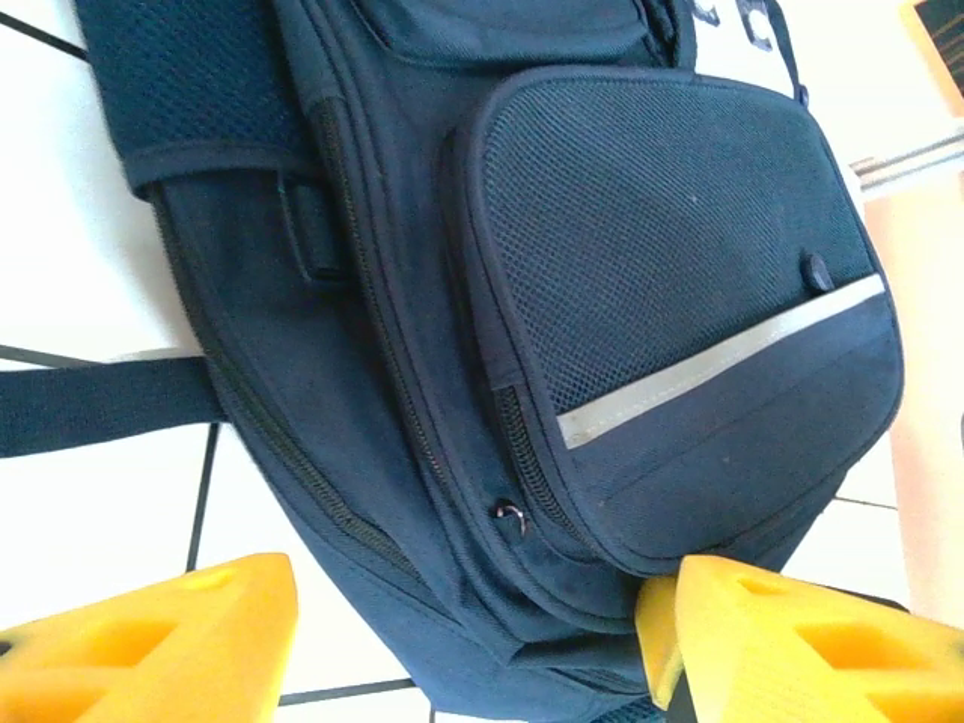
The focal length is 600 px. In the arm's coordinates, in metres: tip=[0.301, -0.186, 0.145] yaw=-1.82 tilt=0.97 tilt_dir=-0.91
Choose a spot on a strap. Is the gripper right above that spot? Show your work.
Strap: pixel (91, 408)
Spot straight below the gripper: (209, 548)
Gap right in the image ≈ -0.038 m
Gap up in the image ≈ 0.041 m
Image right, in the arm's axes = (cos(yaw), sin(yaw)) = (cos(-1.82), sin(-1.82)) = (-0.247, -0.969)
Image up, in the arm's axes = (-sin(yaw), cos(yaw)) = (0.969, -0.247)
Move = gap right · image right + gap up · image up = -0.038 · (-0.247, -0.969) + 0.041 · (0.969, -0.247) = (0.049, 0.027) m
New position = tip + move = (0.301, -0.186) + (0.049, 0.027) = (0.350, -0.159) m
Distance to move = √(0.049² + 0.027²) = 0.056 m
Lined up (within 0.02 m)? 0.056 ≥ 0.02, so no
